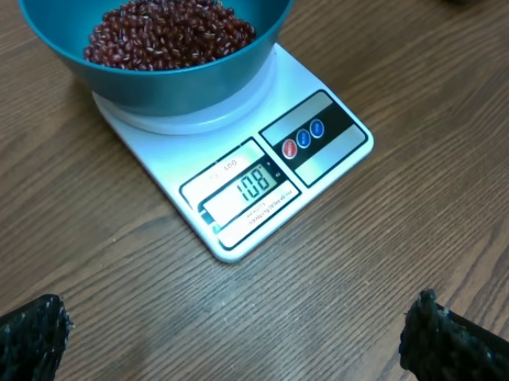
**Question:** Estimate the vertical offset, in the tool frame, from the end-effector axis to the bowl at x=158, y=93.
**Answer:** up: 3.3 centimeters

**Question:** Gripper pointing at the scale at x=242, y=159 with under 4.3 centimeters of offset from its axis?
**Answer:** yes

**Question:** Robot, is the display at x=254, y=182 under 9 centimeters from your finger tips?
**Answer:** no

